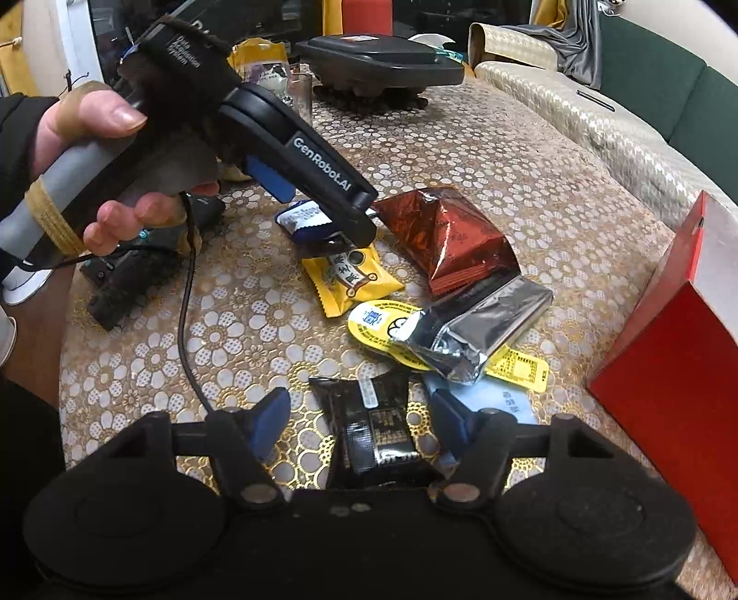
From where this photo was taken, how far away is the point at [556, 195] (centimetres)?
Roughly 32.7 cm from the viewpoint.
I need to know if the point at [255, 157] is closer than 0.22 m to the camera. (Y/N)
Y
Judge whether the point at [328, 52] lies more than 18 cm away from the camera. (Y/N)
Y
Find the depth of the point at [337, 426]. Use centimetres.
I'd say 15.7 cm.
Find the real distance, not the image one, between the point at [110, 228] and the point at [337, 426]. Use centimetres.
About 14.9 cm apart.
